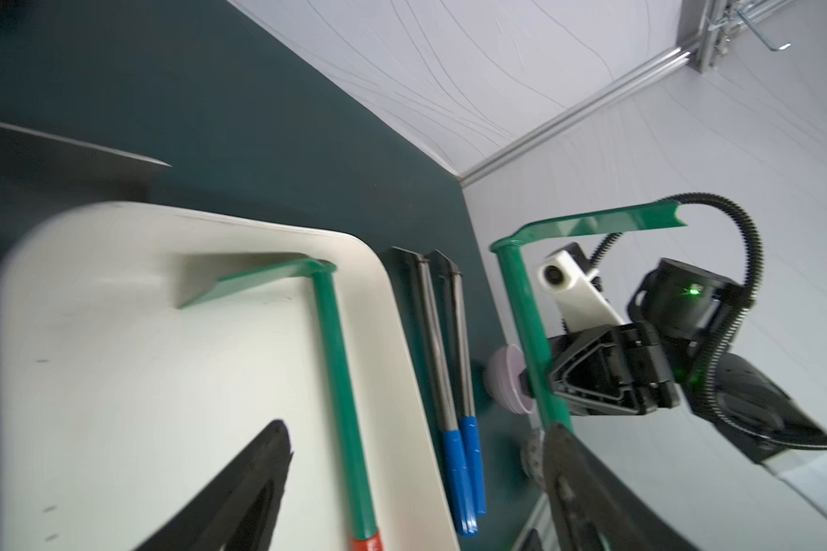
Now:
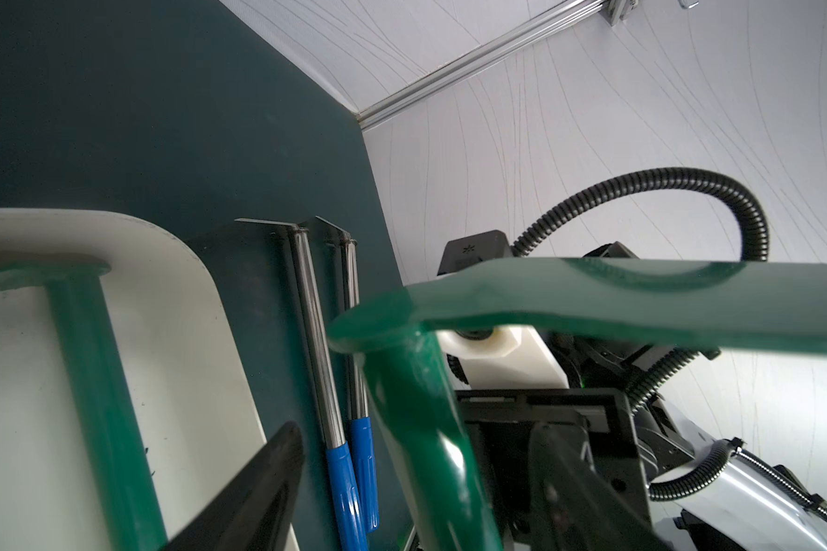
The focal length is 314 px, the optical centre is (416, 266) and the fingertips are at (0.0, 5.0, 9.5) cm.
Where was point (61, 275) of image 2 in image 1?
[319, 271]
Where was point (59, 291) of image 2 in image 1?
[318, 278]
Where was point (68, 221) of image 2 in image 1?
[319, 236]
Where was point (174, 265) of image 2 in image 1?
[369, 269]
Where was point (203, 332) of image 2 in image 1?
[383, 318]
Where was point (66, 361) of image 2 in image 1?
[320, 321]
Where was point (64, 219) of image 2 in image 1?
[317, 235]
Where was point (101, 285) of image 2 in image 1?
[333, 280]
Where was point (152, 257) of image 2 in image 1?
[358, 263]
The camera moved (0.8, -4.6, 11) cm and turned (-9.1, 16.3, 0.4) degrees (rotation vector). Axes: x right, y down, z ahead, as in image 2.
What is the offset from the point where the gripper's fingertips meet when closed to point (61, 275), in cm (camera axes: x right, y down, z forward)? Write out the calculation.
In image 1: (319, 271)
Lens distortion: small
Corrected for the turn = (319, 271) rotated by (9.1, -16.3, -0.4) degrees = (206, 219)
Parallax in x = 206 − 61 = 145 px
Pixels from centre = 206 − 416 = -210 px
Depth = (focal length × move right − pixels from centre × move ahead) / parallax = (314 × 0.8 − (-210) × 11) / 145 = (251.2 − (-2310)) / 145 = 2561.2 / 145 = 17.7 cm
Right of the camera = (x − centre x) × depth / focal length = (61 − 416) × 17.7 / 314 = -20.0 cm
Down from the camera = (y − centre y) × depth / focal length = (275 − 266) × 17.7 / 314 = 0.5 cm
Offset = (right, down, depth) − fingertips = (-20.0, 0.5, 17.7) − (0.0, 5.0, 9.5) = (-20.0, -4.5, 8.2) cm
Between the fingers? no
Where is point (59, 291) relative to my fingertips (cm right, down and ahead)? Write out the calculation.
In image 1: (318, 278)
Lens distortion: small
Corrected for the turn = (318, 278) rotated by (9.1, -16.3, -0.4) degrees = (206, 227)
Parallax in x = 206 − 59 = 147 px
Pixels from centre = 206 − 416 = -210 px
Depth = (focal length × move right − pixels from centre × move ahead) / parallax = (314 × 0.8 − (-210) × 11) / 147 = (251.2 − (-2310)) / 147 = 2561.2 / 147 = 17.4 cm
Right of the camera = (x − centre x) × depth / focal length = (59 − 416) × 17.4 / 314 = -19.8 cm
Down from the camera = (y − centre y) × depth / focal length = (291 − 266) × 17.4 / 314 = 1.4 cm
Offset = (right, down, depth) − fingertips = (-19.8, 1.4, 17.4) − (0.0, 5.0, 9.5) = (-19.8, -3.6, 7.9) cm
Between the fingers? no
